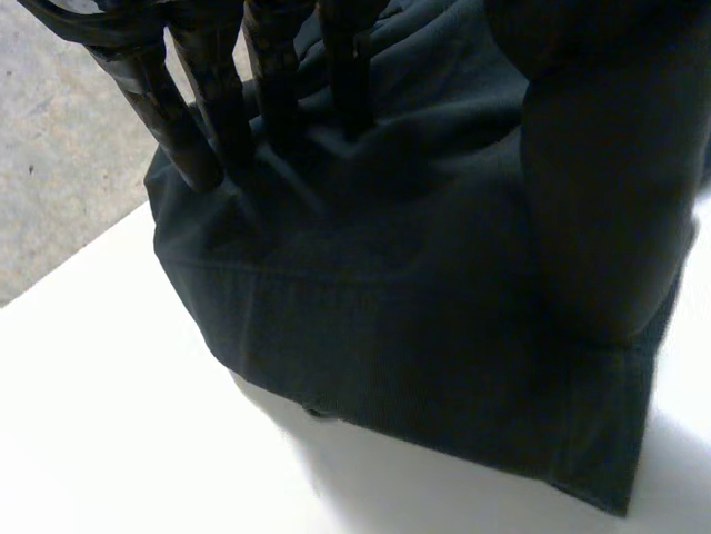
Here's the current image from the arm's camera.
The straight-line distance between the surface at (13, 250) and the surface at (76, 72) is 21.2 cm.
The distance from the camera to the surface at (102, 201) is 52.5 cm.
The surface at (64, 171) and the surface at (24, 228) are 7.8 cm apart.
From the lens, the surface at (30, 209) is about 49.0 cm away.
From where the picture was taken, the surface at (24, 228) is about 49.2 cm away.
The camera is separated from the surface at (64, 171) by 49.6 cm.
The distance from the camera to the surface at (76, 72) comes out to 47.7 cm.
